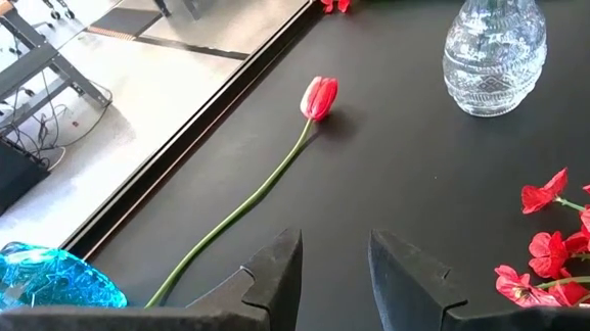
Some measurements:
Sweeping the slim green stem at (559,199) closer to the red tulip at (319,97): fingers go on which side of the slim green stem at (559,199), right or left, in the camera view?
a) right b) left
a
If someone pokes the right side of the red tulip at (319,97) from the camera's perspective, does it slide farther or closer with respect to the slim green stem at (559,199)?
a) closer b) farther
b
